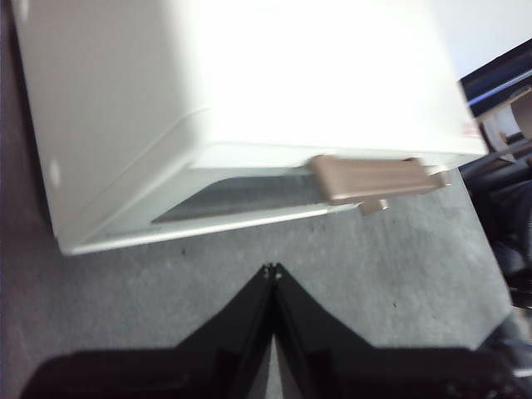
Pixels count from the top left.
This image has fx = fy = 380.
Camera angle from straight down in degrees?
47

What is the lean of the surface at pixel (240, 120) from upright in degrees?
83

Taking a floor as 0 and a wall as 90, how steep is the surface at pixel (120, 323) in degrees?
0

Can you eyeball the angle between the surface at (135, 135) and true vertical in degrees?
0

